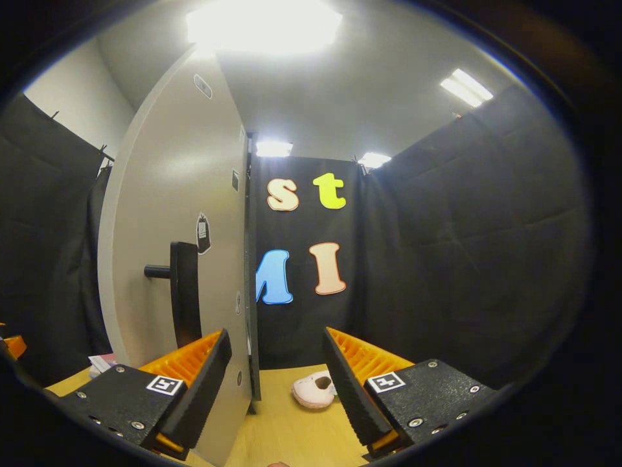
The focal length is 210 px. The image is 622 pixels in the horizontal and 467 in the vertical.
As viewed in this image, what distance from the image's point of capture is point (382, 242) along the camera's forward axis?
1050 mm

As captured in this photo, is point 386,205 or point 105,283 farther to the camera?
point 386,205

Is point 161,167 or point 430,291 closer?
point 161,167

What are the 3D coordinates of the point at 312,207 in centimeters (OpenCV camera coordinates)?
(1.2, -16.6, 115.1)

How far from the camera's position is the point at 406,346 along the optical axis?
29.66 inches

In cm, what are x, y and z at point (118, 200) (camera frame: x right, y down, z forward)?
(-10.8, -2.3, 7.9)

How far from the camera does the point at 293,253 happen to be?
102.7cm

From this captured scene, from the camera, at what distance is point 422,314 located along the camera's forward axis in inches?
29.79

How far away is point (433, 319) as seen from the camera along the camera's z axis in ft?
2.30

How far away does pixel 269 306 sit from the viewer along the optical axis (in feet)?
3.01

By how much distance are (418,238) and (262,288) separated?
2.547ft

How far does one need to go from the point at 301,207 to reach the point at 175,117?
1.00 metres

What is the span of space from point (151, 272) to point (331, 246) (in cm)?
101.3

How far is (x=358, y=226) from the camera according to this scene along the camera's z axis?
3.861 ft

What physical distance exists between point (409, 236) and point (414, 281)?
0.24 meters

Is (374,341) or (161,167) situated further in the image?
(374,341)

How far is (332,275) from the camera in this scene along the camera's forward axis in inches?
40.92
